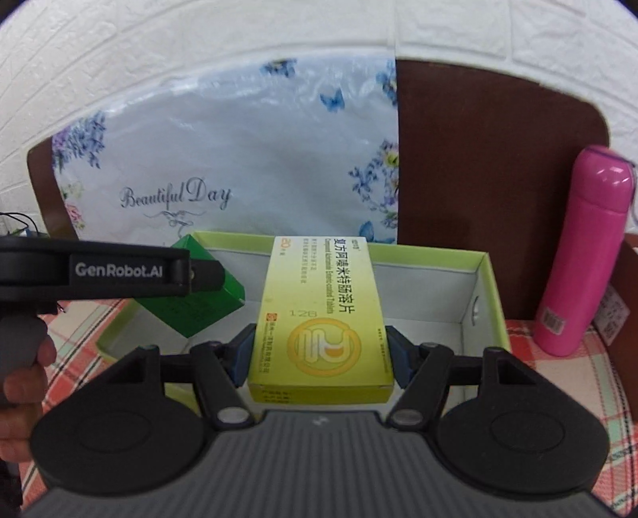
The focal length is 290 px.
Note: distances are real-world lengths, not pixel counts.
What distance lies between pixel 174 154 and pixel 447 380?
30.3 cm

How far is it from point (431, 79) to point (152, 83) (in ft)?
0.918

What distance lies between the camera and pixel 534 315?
0.900 feet

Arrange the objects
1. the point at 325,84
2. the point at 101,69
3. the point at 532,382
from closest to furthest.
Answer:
the point at 532,382, the point at 325,84, the point at 101,69

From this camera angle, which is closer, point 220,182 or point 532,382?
point 532,382

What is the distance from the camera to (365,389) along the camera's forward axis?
0.110m

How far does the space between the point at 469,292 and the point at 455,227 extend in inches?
2.34

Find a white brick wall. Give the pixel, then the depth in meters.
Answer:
(199, 40), 0.215 meters

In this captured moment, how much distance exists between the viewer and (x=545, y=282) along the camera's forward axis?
0.824ft

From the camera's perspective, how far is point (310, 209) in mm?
269

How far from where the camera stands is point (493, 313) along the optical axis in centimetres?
17.6

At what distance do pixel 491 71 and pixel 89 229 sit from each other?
0.542 metres

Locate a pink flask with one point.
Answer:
(590,255)

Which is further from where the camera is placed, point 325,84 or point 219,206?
point 219,206

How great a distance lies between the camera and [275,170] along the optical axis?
0.255 meters

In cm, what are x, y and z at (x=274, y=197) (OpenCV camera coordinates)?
(-4.2, -5.7, 27.0)

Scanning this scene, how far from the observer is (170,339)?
9.98 inches

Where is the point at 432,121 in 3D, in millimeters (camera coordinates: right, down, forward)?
(88, -108, 204)

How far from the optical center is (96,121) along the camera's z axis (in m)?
0.258

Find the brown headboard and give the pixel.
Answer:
(498, 179)
